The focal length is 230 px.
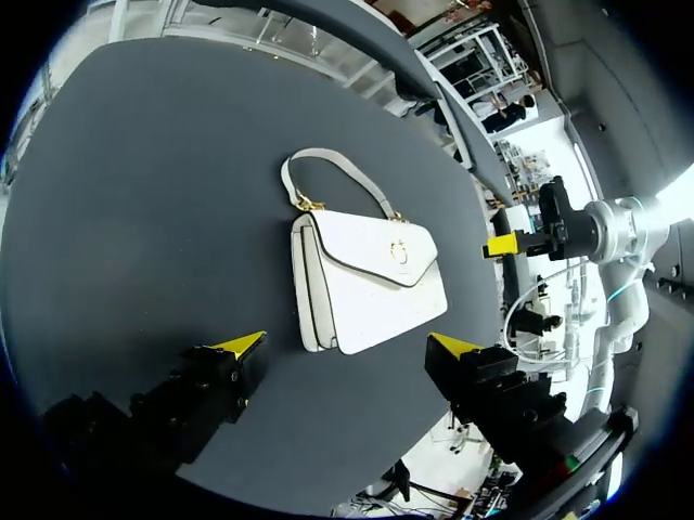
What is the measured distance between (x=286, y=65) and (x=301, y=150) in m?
0.21

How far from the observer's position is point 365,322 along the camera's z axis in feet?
0.66

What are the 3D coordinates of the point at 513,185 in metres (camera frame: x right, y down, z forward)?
(3.867, -1.678, 4.105)

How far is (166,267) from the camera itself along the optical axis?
15.1 centimetres

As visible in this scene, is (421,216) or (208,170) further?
(421,216)

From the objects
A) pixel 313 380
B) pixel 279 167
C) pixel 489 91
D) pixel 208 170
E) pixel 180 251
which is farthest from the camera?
pixel 489 91

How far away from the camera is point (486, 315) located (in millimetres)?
597

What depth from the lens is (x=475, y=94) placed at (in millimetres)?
2738

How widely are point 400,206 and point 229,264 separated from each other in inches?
11.74

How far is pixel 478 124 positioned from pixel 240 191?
9.059 ft

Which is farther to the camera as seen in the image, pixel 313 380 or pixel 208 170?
pixel 313 380

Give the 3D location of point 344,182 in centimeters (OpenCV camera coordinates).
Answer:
(-0.3, -10.5, 30.9)

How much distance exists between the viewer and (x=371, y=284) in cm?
21.9

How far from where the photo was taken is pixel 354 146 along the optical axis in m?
0.34

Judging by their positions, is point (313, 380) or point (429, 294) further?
point (429, 294)

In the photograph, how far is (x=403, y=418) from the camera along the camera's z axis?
289mm

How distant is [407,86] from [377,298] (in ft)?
3.72

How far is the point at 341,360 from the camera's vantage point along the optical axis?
244mm

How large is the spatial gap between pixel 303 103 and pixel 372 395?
0.43m

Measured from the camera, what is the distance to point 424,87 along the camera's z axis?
849mm

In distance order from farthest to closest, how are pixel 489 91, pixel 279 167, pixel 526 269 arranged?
1. pixel 489 91
2. pixel 526 269
3. pixel 279 167

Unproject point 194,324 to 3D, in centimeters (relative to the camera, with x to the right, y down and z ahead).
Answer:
(-12.9, 5.6, 15.8)

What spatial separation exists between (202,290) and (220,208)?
0.262ft
